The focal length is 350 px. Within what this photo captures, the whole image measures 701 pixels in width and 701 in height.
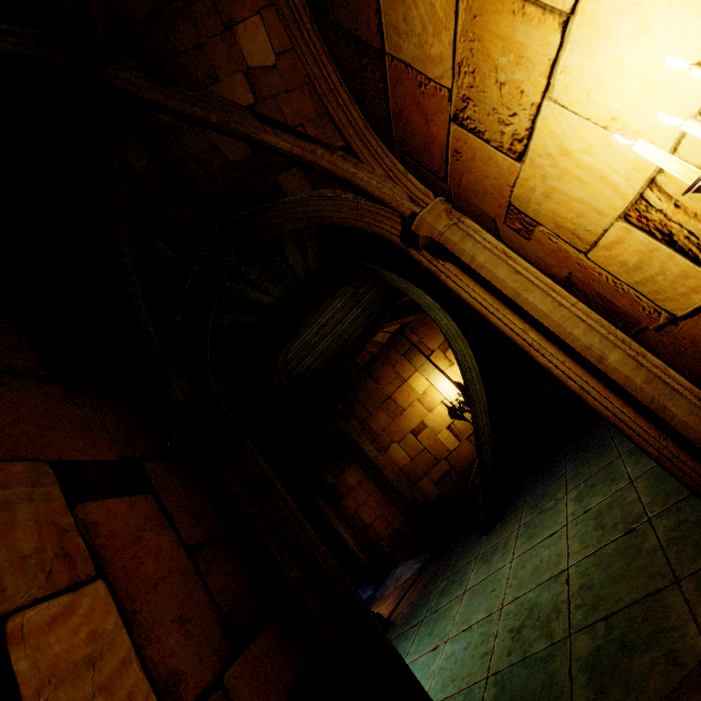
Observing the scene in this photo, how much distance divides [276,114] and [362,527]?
12588mm

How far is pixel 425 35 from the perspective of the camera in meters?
2.12

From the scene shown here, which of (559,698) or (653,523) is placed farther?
(653,523)

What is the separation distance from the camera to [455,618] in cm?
564

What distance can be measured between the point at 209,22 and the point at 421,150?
77.2 inches

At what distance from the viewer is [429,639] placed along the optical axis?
18.8 ft

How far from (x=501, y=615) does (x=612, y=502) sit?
2155mm

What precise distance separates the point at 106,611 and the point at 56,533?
0.45 meters

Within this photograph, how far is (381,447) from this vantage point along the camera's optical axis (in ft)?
36.9

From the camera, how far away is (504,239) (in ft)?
9.84

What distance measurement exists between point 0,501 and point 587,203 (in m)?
3.45

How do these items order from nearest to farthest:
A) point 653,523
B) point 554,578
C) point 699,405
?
point 699,405 < point 653,523 < point 554,578

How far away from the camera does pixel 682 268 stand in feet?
6.23

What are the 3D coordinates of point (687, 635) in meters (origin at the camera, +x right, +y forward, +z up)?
(2.42, 2.52, -2.05)

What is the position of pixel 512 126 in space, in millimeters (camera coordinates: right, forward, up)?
(966, 2096, 1339)

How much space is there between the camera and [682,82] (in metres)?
1.36

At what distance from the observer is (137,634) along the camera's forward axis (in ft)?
5.57

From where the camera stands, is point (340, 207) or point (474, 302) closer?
point (474, 302)

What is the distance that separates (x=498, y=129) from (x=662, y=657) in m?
3.85

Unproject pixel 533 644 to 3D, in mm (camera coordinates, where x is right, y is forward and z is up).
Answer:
(1934, 3695, -3101)

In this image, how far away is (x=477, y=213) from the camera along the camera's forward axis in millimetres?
3008

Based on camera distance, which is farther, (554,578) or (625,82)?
(554,578)

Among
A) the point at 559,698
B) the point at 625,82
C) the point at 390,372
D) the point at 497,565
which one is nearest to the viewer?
the point at 625,82
